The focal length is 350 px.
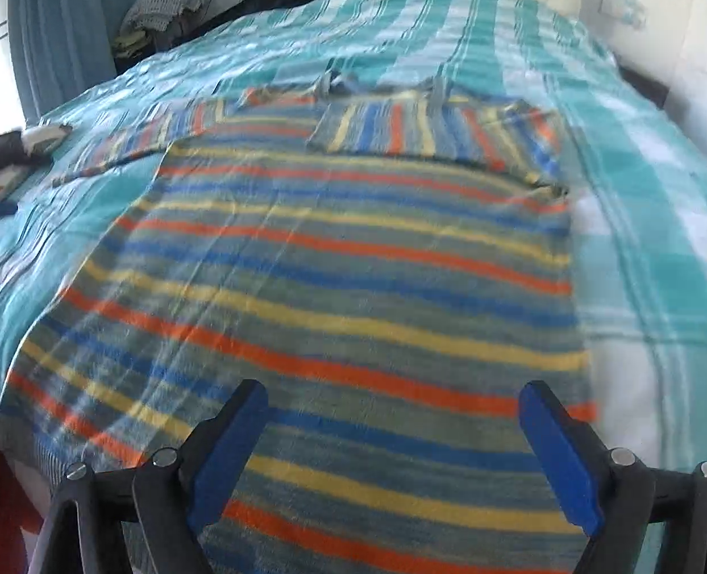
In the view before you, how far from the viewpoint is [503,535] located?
4.04 inches

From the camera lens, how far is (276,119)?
34.9 cm

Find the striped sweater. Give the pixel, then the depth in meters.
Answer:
(330,296), 0.185 meters

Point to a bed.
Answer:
[699, 251]

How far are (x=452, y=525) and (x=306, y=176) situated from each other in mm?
249

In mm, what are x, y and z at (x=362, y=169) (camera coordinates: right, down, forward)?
(6, -94, 268)

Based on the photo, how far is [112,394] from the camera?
0.495ft

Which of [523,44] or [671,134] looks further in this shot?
[523,44]

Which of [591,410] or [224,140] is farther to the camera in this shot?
[224,140]

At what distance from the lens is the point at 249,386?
0.328ft

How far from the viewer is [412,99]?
0.356m

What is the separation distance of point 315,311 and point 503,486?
122mm

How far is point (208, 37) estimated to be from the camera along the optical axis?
1.147 metres

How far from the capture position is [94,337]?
0.175m

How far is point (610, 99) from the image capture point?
40.4cm

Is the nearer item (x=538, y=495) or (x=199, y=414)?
(x=538, y=495)

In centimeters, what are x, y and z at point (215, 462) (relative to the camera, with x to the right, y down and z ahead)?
(-3.4, 4.2, 7.2)

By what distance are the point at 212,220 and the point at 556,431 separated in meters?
0.240

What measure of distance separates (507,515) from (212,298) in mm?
182
